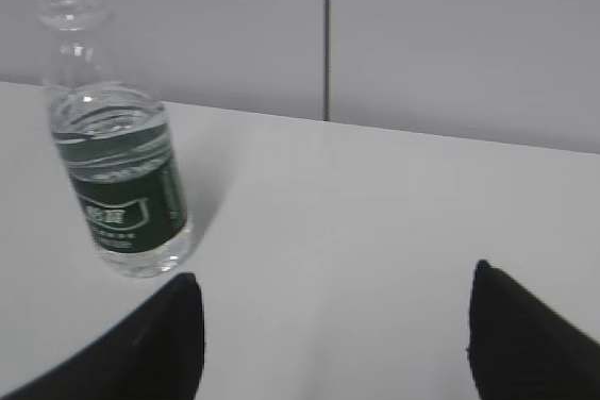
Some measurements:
camera depth of the bottle - 0.268 meters.
left or right the bottle - Left.
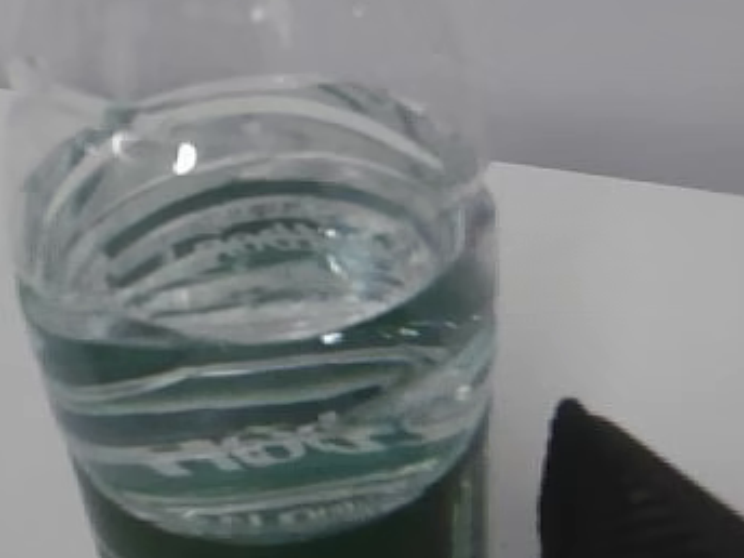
camera depth of the bottle - 0.114 meters.
